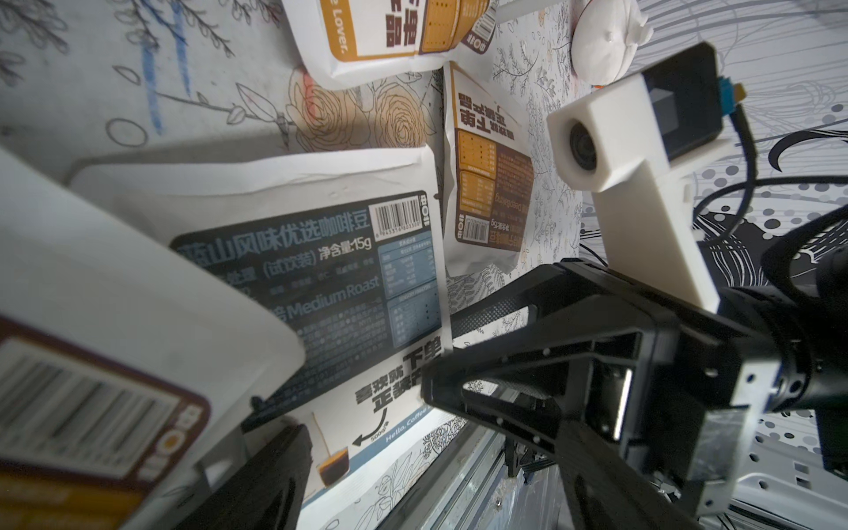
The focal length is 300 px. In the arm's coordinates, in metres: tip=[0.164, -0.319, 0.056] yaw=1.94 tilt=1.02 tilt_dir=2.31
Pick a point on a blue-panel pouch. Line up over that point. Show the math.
Blue-panel pouch: pixel (321, 285)
Going straight down, the gripper lands at: (364, 404)
Gap right in the picture ≈ -0.015 m
Gap up in the picture ≈ 0.044 m
Picture right, in the arm's axes = (cos(yaw), sin(yaw)) = (cos(1.94), sin(1.94)) = (-0.361, 0.933)
Picture up, in the arm's axes = (-sin(yaw), cos(yaw)) = (-0.933, -0.361)
Move = gap right * picture right + gap up * picture up = -0.015 * (-0.361, 0.933) + 0.044 * (-0.933, -0.361) = (-0.036, -0.030) m
New position = tip + move = (0.164, -0.319) + (-0.036, -0.030) = (0.128, -0.349) m
Length of the move = sqrt((-0.036)^2 + (-0.030)^2) = 0.047 m
Lined up before moving (within 0.02 m)? 0.047 >= 0.02, so no
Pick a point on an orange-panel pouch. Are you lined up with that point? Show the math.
Orange-panel pouch: pixel (399, 27)
Going straight down, the gripper lands at: (364, 404)
Gap right in the picture ≈ 0.018 m
Gap up in the picture ≈ 0.125 m
Picture right, in the arm's axes = (cos(yaw), sin(yaw)) = (cos(1.94), sin(1.94)) = (-0.361, 0.933)
Picture up, in the arm's axes = (-sin(yaw), cos(yaw)) = (-0.933, -0.361)
Move = gap right * picture right + gap up * picture up = 0.018 * (-0.361, 0.933) + 0.125 * (-0.933, -0.361) = (-0.123, -0.028) m
New position = tip + move = (0.164, -0.319) + (-0.123, -0.028) = (0.041, -0.347) m
Length of the move = sqrt((-0.123)^2 + (-0.028)^2) = 0.126 m
Lined up (within 0.02 m)? 0.126 >= 0.02, so no
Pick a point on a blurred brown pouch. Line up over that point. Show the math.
Blurred brown pouch: pixel (91, 389)
Going straight down, the gripper lands at: (364, 404)
Gap right in the picture ≈ -0.065 m
Gap up in the picture ≈ 0.041 m
Picture right, in the arm's axes = (cos(yaw), sin(yaw)) = (cos(1.94), sin(1.94)) = (-0.361, 0.933)
Picture up, in the arm's axes = (-sin(yaw), cos(yaw)) = (-0.933, -0.361)
Move = gap right * picture right + gap up * picture up = -0.065 * (-0.361, 0.933) + 0.041 * (-0.933, -0.361) = (-0.015, -0.075) m
New position = tip + move = (0.164, -0.319) + (-0.015, -0.075) = (0.149, -0.394) m
Length of the move = sqrt((-0.015)^2 + (-0.075)^2) = 0.076 m
Lined up before moving (within 0.02 m)? 0.076 >= 0.02, so no
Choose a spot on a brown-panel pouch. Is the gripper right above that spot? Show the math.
Brown-panel pouch: pixel (494, 184)
Going straight down, the gripper lands at: (364, 404)
Gap right in the picture ≈ 0.090 m
Gap up in the picture ≈ 0.081 m
Picture right, in the arm's axes = (cos(yaw), sin(yaw)) = (cos(1.94), sin(1.94)) = (-0.361, 0.933)
Picture up, in the arm's axes = (-sin(yaw), cos(yaw)) = (-0.933, -0.361)
Move = gap right * picture right + gap up * picture up = 0.090 * (-0.361, 0.933) + 0.081 * (-0.933, -0.361) = (-0.108, 0.055) m
New position = tip + move = (0.164, -0.319) + (-0.108, 0.055) = (0.056, -0.264) m
Length of the move = sqrt((-0.108)^2 + 0.055^2) = 0.121 m
Lined up (within 0.02 m)? 0.121 >= 0.02, so no
